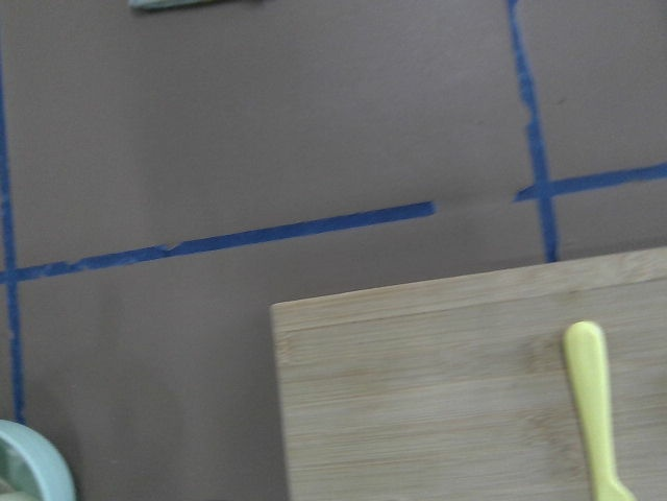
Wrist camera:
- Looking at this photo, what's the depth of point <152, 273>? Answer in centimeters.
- Roughly 36 centimeters.
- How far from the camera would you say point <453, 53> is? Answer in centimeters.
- Roughly 34 centimeters.
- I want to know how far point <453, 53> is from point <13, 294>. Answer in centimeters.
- Roughly 38 centimeters.
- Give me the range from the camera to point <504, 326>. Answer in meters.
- Roughly 0.31 meters.
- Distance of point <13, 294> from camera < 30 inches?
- Yes.
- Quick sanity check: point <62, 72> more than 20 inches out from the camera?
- No.
